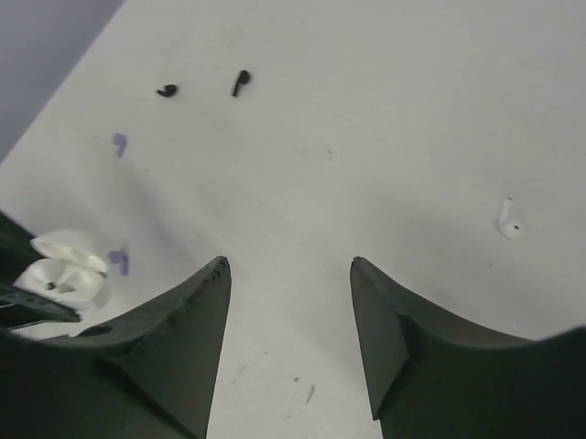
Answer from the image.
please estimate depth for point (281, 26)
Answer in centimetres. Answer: Point (281, 26) sits about 41.8 cm away.
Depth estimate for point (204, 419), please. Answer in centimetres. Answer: About 10.7 cm.
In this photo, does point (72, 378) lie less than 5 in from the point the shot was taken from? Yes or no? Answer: Yes.
